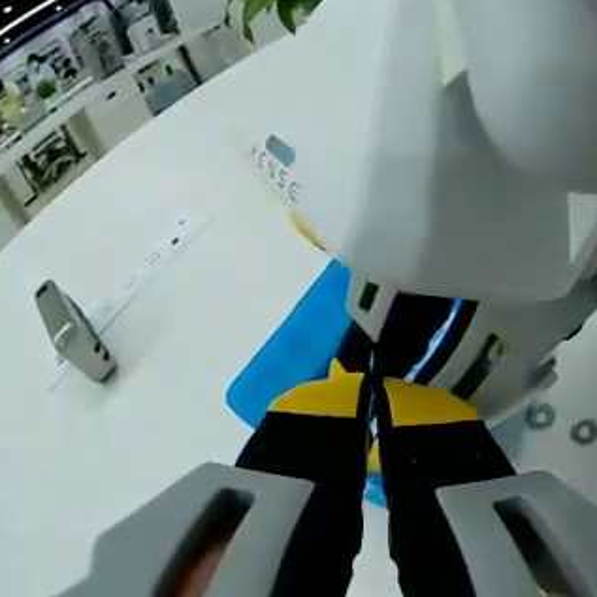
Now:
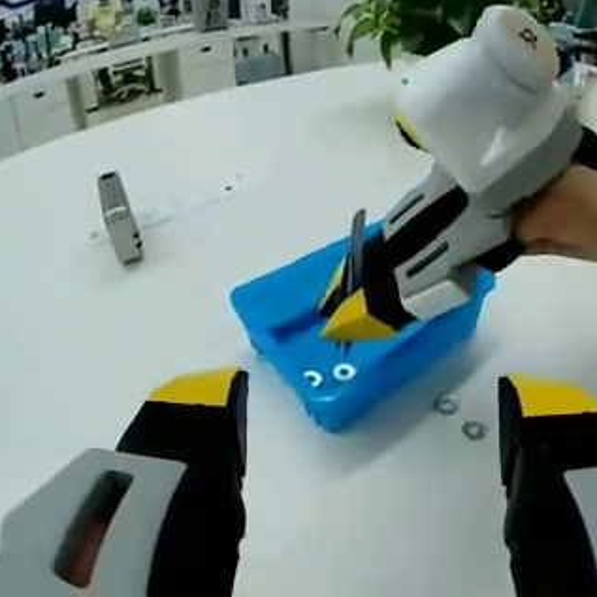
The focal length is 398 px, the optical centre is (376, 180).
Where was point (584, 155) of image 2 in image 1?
moved
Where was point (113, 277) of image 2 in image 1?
[94, 401]
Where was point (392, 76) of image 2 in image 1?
[303, 45]
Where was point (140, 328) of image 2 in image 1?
[150, 456]
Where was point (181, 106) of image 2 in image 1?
[106, 162]
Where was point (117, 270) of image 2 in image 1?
[95, 391]
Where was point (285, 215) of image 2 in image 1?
[248, 248]
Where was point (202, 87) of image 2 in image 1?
[121, 133]
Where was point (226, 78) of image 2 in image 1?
[141, 114]
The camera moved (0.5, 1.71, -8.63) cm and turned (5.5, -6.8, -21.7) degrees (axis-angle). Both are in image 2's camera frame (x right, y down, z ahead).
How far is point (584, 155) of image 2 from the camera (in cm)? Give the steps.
In image 1: it moved, so can't triangulate
Estimated depth ~ 17.7 cm
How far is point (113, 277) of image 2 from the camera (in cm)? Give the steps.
In image 1: (94, 401)
Lens distortion: too large to triangulate
Estimated depth ~ 35.3 cm
